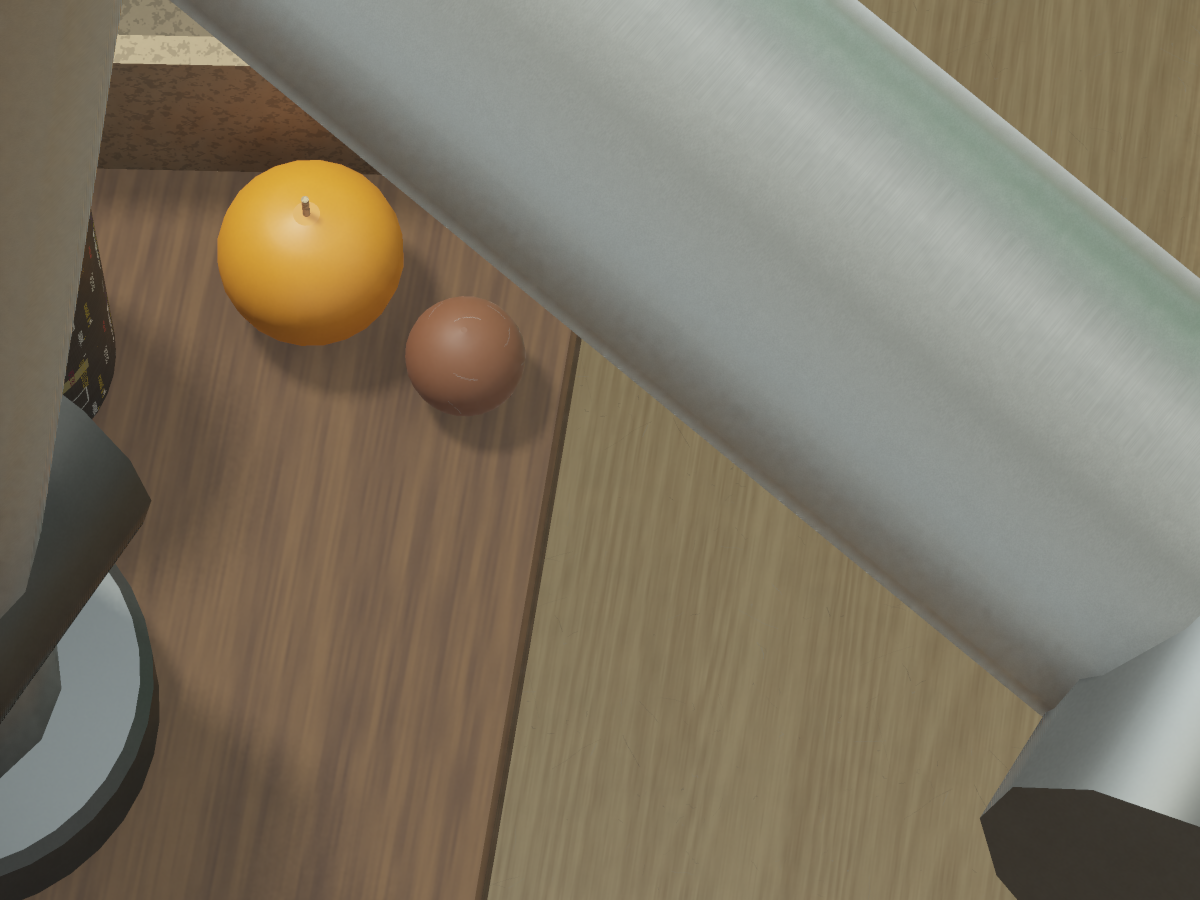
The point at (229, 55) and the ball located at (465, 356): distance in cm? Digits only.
13

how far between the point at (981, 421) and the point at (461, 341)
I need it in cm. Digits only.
77

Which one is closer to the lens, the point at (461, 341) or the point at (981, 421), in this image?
point at (981, 421)

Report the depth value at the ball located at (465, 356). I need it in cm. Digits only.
170

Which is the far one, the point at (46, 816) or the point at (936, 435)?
point at (46, 816)

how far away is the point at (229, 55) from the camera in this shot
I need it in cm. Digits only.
170

